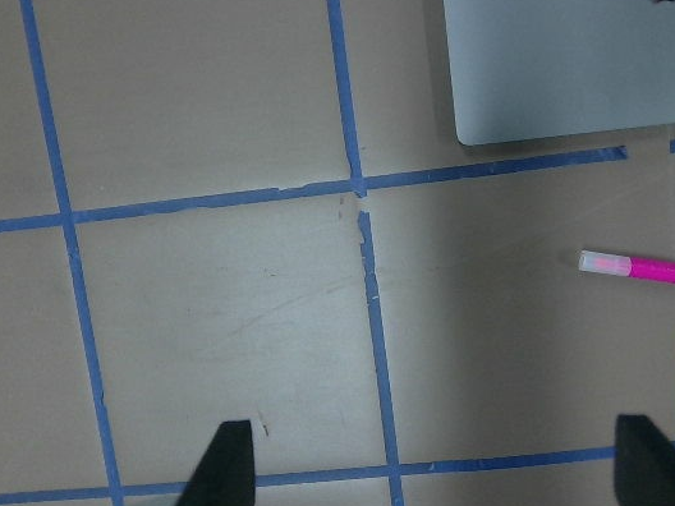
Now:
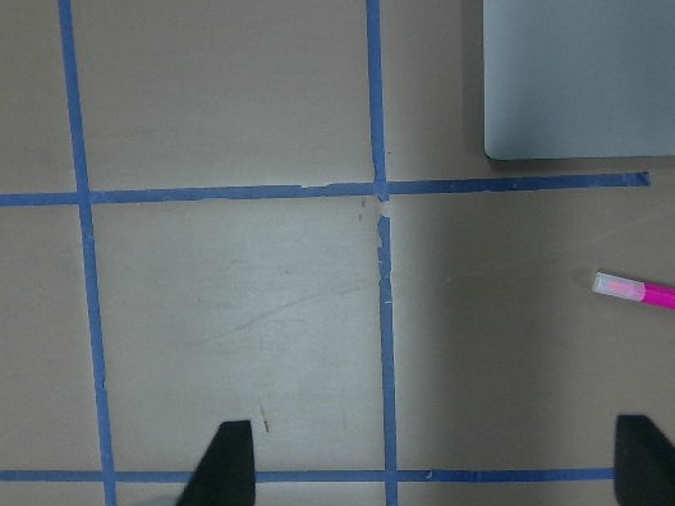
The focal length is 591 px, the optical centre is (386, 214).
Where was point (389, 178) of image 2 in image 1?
[365, 173]
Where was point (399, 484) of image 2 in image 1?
[402, 478]
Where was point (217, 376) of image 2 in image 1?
[213, 384]
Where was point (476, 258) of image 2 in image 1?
[459, 246]
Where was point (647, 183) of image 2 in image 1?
[625, 156]
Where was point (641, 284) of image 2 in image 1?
[626, 258]
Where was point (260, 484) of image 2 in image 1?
[262, 488]
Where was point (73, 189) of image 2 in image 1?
[55, 211]
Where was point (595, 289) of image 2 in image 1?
[580, 267]
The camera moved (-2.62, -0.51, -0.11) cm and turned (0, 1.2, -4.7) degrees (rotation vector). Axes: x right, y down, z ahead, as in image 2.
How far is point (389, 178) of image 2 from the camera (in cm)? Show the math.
Match in image 1: (365, 173)
Lens distortion: small
Without the rotation = (365, 173) rotated by (0, -1.2, 4.7) degrees = (356, 171)
Shift in x = 356 - 389 = -33 px
Pixels from centre = 356 - 386 = -30 px
Depth = (focal length · move right - pixels from centre · move ahead) / shift = (591 · (-2.62) - (-30) · (-0.11)) / (-33) = (-1548.42 - 3.3) / (-33) = -1551.72 / (-33) = 47.0 cm
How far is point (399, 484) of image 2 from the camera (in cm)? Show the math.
Match in image 1: (402, 478)
Lens distortion: small
Without the rotation = (402, 478) rotated by (0, -1.2, 4.7) degrees = (368, 478)
Shift in x = 368 - 399 = -31 px
Pixels from centre = 368 - 386 = -18 px
Depth = (focal length · move right - pixels from centre · move ahead) / shift = (591 · (-2.62) - (-18) · (-0.11)) / (-31) = (-1548.42 - 1.98) / (-31) = -1550.4 / (-31) = 50.0 cm
